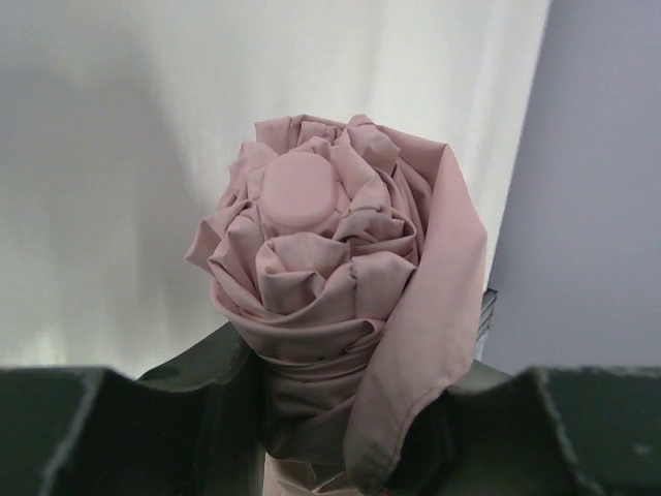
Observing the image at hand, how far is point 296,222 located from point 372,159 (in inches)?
1.07

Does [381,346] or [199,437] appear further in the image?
[381,346]

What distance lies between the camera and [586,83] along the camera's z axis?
0.60 meters

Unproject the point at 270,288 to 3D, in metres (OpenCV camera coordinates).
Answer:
(-0.012, 0.007, 0.077)

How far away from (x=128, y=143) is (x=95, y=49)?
0.089 ft

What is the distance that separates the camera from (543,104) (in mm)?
641

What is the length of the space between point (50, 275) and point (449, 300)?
11.4 cm

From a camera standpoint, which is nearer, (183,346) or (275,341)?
(275,341)

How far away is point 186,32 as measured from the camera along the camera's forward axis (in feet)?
0.44

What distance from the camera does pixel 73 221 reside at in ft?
0.39

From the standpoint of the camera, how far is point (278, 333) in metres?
0.08

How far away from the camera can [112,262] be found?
0.436 feet

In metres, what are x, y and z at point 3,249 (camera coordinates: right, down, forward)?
(-0.089, 0.000, 0.107)

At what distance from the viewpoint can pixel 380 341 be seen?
81 millimetres

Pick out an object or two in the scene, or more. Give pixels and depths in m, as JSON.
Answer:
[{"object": "umbrella", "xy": [311, 300], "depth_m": 0.080}]

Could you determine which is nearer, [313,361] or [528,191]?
[313,361]

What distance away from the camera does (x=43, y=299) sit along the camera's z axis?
0.12 m

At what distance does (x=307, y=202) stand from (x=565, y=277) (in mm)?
718
